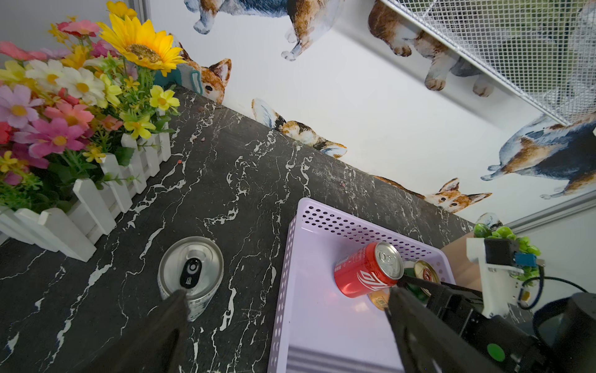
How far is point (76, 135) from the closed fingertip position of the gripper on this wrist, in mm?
219

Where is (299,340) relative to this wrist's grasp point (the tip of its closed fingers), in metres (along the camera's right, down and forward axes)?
(0.012, 0.176, 0.223)

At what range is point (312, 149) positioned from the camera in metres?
0.585

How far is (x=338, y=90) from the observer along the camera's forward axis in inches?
19.42

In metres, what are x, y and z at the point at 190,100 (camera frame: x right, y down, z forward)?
(-0.245, -0.185, 0.506)

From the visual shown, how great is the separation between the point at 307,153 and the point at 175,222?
35.1 centimetres

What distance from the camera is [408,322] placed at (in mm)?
83

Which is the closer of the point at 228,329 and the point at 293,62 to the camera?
the point at 228,329

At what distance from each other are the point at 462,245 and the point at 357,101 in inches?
15.10

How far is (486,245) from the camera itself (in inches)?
11.00

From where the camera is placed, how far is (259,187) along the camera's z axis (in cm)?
44.6

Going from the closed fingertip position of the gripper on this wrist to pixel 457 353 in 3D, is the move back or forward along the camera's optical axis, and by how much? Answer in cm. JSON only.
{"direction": "back", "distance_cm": 3.4}

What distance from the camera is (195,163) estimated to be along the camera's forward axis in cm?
41.9

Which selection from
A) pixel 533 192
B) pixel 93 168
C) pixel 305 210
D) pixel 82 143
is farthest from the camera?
pixel 533 192

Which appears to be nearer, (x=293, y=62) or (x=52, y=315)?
(x=52, y=315)

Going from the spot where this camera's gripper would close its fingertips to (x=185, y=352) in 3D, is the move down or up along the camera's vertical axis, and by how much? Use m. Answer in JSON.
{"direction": "down", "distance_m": 0.153}

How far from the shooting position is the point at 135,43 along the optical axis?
22.6cm

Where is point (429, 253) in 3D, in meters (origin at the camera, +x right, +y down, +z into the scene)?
(0.290, 0.141, 0.437)

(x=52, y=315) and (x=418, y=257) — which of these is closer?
(x=52, y=315)

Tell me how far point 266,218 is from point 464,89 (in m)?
0.495

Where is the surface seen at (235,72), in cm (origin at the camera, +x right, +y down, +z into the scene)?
(-13.5, -24.6, 50.2)

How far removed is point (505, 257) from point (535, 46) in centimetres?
27.3

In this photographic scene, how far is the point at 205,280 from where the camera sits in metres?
0.190

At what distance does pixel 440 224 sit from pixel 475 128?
10.75 inches

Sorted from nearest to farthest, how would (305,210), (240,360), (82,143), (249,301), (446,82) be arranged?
(82,143) → (240,360) → (249,301) → (305,210) → (446,82)

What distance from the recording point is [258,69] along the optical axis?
1.607 ft

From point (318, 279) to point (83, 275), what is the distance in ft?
1.115
